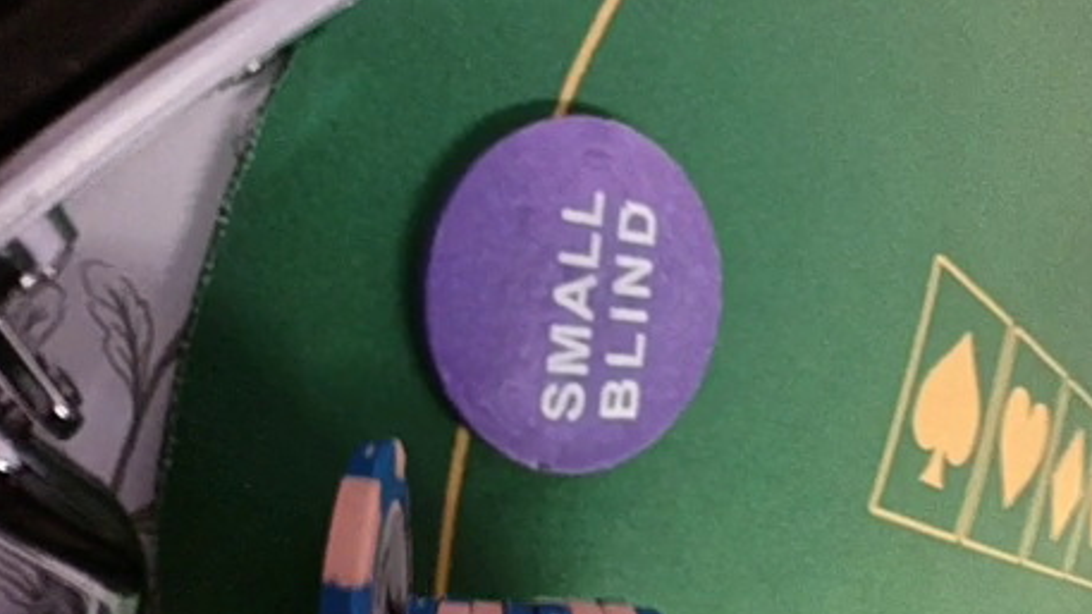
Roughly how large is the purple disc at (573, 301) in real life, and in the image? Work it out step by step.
Physical span ≈ 4.7 cm
Opposite edges: (573, 115), (573, 471)
Span in pixels = 471 - 115 = 356 px
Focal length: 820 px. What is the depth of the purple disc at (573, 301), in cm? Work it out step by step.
Distance = focal length × physical span / span in pixels = 820 × 4.7 / 356 = 10.8 cm
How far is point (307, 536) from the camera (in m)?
0.091
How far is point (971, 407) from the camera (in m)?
0.167
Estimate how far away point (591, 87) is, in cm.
11.0
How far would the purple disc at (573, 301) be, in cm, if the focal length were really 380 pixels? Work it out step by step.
Distance = focal length × physical span / span in pixels = 380 × 4.7 / 356 = 5.0 cm
